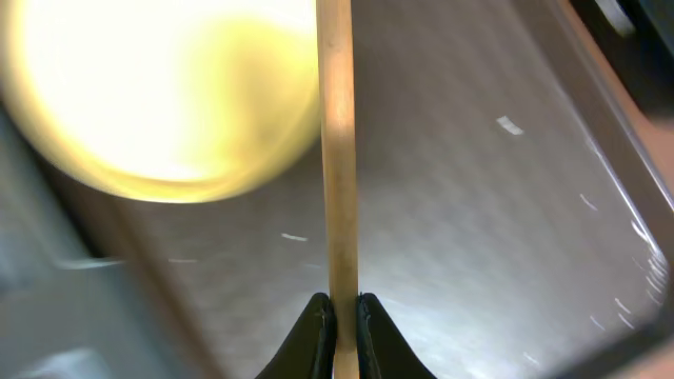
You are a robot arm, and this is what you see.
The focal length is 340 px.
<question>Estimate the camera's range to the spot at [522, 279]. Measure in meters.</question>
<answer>0.215 m</answer>
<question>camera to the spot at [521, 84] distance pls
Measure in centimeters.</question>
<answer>21.3 cm</answer>
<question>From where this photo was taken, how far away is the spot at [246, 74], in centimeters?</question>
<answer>21.0 cm</answer>
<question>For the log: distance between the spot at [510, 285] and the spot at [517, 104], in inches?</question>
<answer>4.5 in</answer>
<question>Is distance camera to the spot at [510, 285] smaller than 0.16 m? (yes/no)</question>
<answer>No</answer>
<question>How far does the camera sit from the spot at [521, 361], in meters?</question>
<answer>0.215 m</answer>
